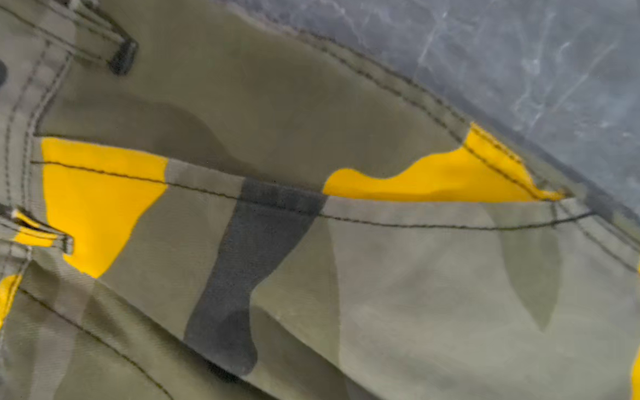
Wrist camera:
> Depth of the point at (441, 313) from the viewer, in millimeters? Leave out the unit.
138
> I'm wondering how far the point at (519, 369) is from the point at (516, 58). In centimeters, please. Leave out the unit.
10.1
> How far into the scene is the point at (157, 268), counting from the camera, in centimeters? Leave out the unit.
11.6
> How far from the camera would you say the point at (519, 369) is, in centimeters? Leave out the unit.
14.5
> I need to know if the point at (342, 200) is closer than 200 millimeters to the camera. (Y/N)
Y.
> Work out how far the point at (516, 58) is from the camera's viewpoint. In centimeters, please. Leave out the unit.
14.6
